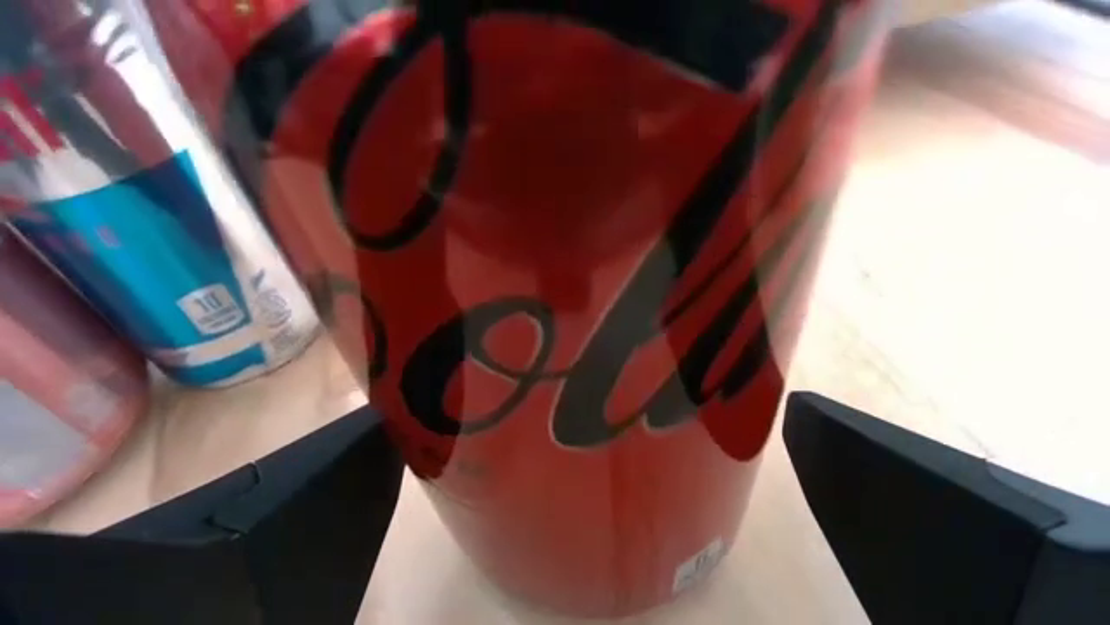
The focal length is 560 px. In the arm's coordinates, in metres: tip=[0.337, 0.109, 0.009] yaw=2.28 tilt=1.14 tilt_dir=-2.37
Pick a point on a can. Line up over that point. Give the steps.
Can: at (573, 297)
Where the gripper would land: (612, 474)
Gap right in the picture: about -0.001 m
Gap up in the picture: about -0.024 m, ignoring height (the point only appears above the landing spot because of the viewpoint)
Picture right, in the arm's axes = (cos(yaw), sin(yaw)) = (cos(2.28), sin(2.28)) = (-0.651, 0.759)
Picture up, in the arm's axes = (-sin(yaw), cos(yaw)) = (-0.759, -0.651)
Move = gap right * picture right + gap up * picture up = -0.001 * (-0.651, 0.759) + (-0.024) * (-0.759, -0.651) = (0.019, 0.015) m
New position = tip + move = (0.337, 0.109) + (0.019, 0.015) = (0.356, 0.124) m
Distance to move = sqrt(0.019^2 + 0.015^2) = 0.024 m
Lined up before moving (within 0.02 m)? 0.024 >= 0.02, so no
